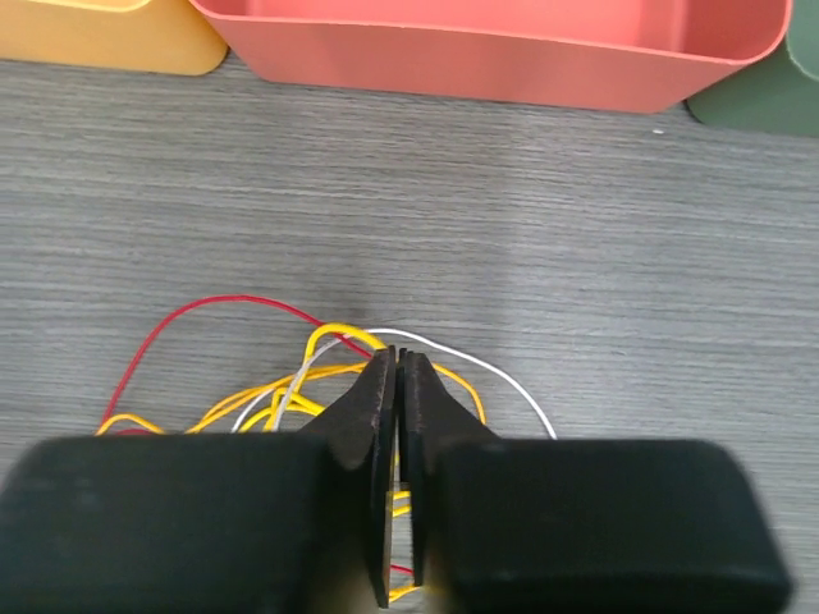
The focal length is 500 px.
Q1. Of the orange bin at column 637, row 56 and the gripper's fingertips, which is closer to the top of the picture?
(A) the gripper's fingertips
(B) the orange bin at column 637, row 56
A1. (B) the orange bin at column 637, row 56

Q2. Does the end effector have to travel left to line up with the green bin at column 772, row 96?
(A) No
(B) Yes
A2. (A) No

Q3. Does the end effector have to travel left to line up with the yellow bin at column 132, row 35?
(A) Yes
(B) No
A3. (A) Yes

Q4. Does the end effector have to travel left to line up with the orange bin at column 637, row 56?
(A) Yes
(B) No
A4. (B) No

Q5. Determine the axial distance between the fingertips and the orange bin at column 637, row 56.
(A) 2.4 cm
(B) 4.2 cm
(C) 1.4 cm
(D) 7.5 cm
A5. (D) 7.5 cm

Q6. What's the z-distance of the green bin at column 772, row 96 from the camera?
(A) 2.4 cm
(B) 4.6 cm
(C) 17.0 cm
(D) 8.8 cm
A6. (C) 17.0 cm

